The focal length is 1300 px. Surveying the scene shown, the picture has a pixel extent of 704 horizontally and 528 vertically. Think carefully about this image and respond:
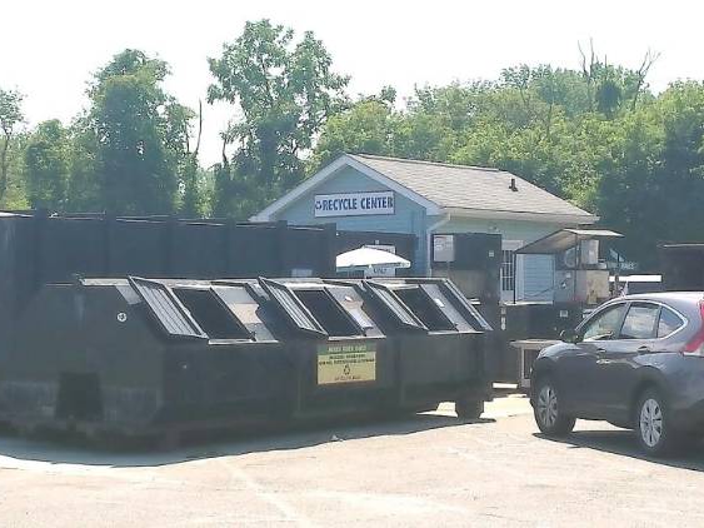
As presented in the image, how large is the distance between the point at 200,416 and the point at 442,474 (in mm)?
2865

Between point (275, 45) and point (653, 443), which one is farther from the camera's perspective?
point (275, 45)

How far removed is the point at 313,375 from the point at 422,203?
16.8 m

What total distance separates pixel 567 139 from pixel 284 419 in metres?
41.9

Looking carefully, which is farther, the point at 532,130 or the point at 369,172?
the point at 532,130

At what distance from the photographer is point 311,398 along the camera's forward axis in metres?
14.2

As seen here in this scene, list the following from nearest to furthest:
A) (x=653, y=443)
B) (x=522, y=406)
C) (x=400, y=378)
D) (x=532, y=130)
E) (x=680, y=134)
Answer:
(x=653, y=443)
(x=400, y=378)
(x=522, y=406)
(x=680, y=134)
(x=532, y=130)

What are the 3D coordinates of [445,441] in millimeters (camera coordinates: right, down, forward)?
(1002, 1889, 13873)

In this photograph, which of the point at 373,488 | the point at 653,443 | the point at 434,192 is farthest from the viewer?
the point at 434,192

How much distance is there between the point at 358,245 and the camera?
80.3 feet

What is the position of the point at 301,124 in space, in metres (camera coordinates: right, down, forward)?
(-2.60, -7.26, 67.72)

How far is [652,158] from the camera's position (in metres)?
43.7

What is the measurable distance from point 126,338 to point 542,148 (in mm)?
39980

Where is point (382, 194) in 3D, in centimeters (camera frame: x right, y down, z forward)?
(74, -170, 3192)

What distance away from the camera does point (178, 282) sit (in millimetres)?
13810

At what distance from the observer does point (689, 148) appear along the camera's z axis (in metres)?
43.4

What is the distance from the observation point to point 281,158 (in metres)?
66.0

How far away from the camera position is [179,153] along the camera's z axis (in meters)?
70.9

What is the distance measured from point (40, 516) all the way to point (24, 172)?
210ft

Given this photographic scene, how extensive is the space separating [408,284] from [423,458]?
4.58 metres

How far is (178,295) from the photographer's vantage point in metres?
13.6

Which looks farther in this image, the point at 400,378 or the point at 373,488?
the point at 400,378

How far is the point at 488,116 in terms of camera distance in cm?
7754
